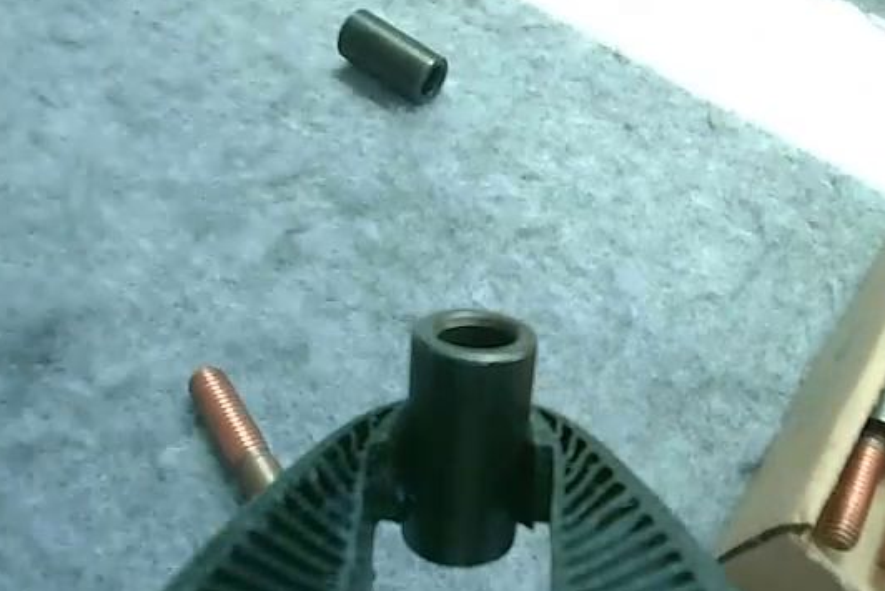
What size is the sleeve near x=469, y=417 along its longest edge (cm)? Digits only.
3.9

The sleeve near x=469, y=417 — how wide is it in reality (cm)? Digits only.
2.1

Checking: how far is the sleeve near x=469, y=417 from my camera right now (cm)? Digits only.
10.7

